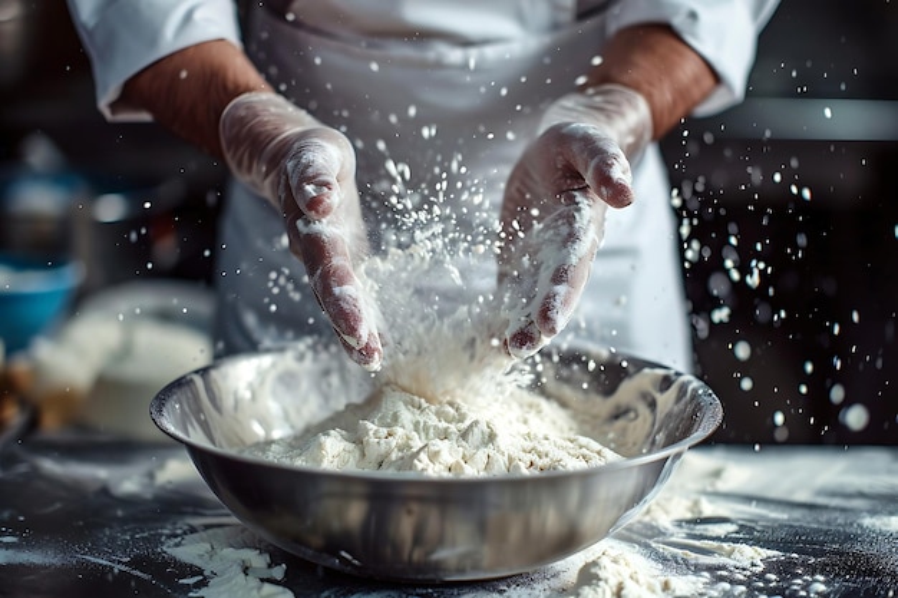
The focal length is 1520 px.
Report the longest visible dimension of the stainless steel mixing bowl at pixel (431,505). Round it.
Answer:
29 centimetres
What depth would a depth sensor at the camera report for the stainless steel mixing bowl at pixel (431,505)? Round it.
Answer:
82 centimetres
